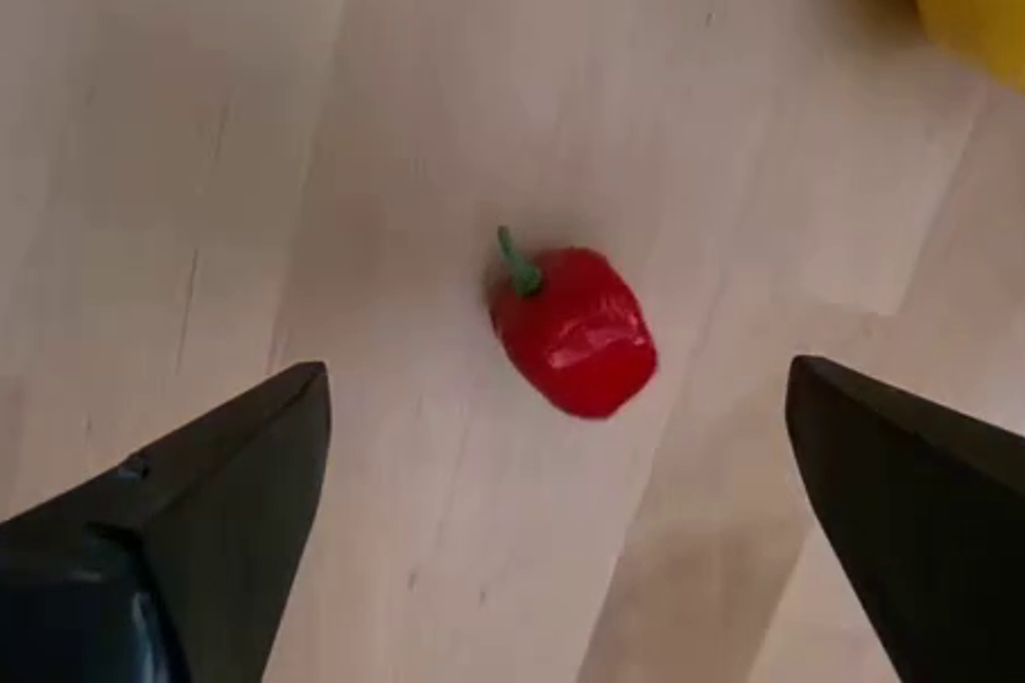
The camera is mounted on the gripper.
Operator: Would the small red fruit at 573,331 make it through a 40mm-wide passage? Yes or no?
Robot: yes
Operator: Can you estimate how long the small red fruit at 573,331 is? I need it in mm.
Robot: 44mm
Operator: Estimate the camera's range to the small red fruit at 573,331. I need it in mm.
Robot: 146mm
